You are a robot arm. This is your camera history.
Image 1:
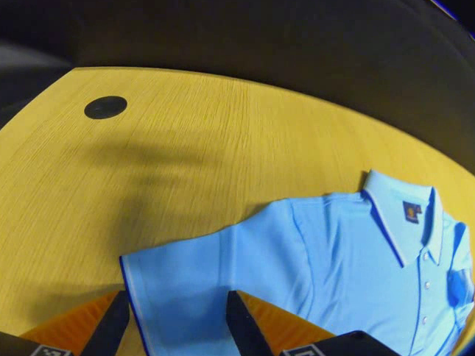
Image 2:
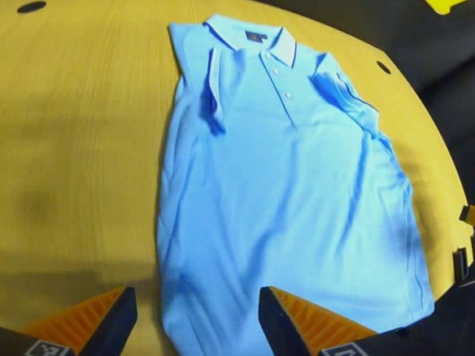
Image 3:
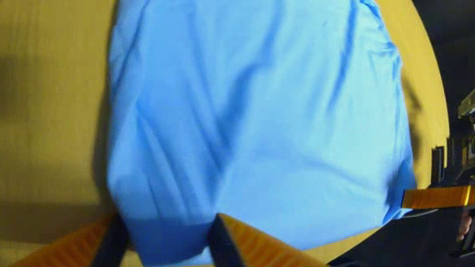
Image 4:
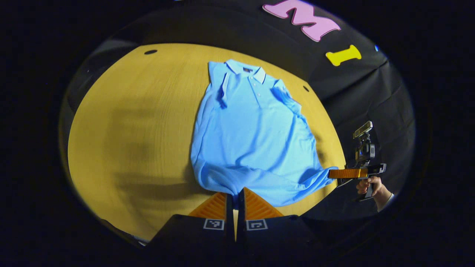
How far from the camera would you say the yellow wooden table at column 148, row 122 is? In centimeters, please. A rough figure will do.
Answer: approximately 17 cm
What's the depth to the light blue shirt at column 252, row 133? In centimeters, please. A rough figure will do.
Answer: approximately 25 cm
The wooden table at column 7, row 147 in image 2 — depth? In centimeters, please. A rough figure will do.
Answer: approximately 17 cm
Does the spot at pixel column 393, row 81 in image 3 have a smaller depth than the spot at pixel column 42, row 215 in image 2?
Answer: nope
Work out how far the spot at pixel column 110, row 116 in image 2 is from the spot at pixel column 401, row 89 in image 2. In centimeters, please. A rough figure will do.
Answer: approximately 72 cm
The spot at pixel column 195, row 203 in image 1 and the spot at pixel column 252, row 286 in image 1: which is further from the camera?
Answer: the spot at pixel column 195, row 203 in image 1
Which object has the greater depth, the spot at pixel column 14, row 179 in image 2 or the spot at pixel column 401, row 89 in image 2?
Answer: the spot at pixel column 401, row 89 in image 2
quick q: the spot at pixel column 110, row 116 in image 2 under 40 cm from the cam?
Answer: yep
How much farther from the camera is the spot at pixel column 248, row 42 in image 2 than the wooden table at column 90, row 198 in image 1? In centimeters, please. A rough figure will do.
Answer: 20 cm
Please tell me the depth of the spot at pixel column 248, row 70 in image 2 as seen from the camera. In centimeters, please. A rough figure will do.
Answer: approximately 33 cm
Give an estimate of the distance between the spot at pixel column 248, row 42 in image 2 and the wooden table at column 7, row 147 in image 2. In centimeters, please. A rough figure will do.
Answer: approximately 37 cm
